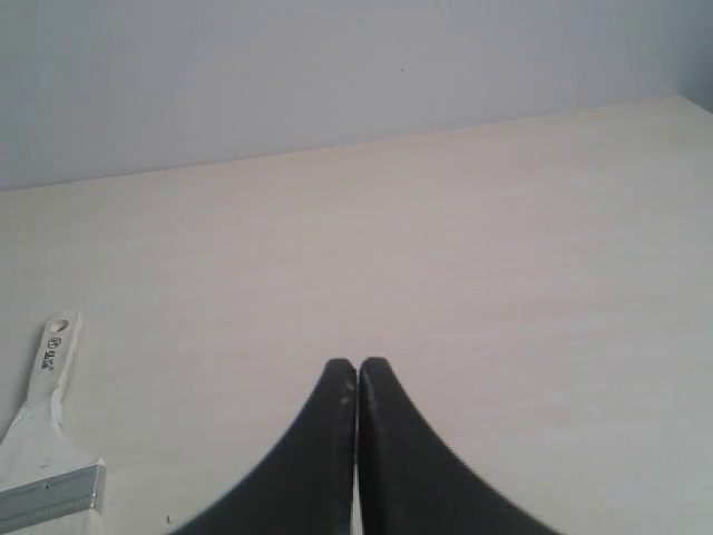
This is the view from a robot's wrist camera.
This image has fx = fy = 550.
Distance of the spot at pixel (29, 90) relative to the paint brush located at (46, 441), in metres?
They're about 0.429 m apart.
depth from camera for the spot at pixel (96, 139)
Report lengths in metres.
I'd say 0.652 m.
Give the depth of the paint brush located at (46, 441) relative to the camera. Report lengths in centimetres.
Somewhere near 35.2 cm.
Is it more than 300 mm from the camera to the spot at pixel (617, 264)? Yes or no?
Yes
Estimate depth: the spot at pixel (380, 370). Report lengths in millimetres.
About 111 mm from the camera.
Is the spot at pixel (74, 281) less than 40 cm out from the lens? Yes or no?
No
